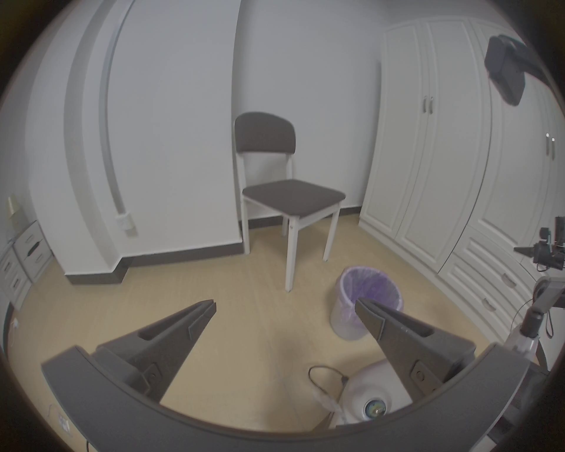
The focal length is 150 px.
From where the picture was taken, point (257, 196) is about 630 millimetres away.
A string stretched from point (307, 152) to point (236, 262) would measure 906 millimetres.
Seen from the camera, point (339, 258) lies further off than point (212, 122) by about 376 millimetres.
